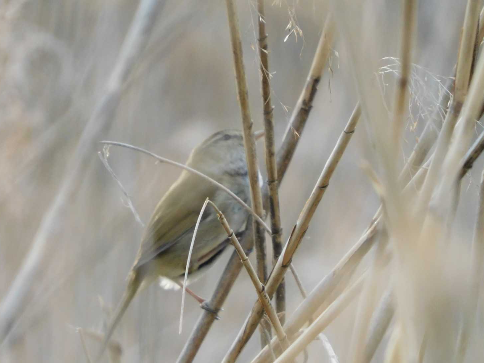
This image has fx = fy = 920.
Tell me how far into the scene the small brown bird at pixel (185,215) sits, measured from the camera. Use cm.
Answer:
51.2 cm
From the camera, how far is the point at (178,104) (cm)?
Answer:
66.1 cm
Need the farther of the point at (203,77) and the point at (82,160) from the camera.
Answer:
the point at (203,77)
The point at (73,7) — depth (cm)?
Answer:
43.7 cm
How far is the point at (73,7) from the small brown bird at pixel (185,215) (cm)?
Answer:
13.1 cm
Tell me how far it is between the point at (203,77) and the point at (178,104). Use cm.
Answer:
2.9 cm
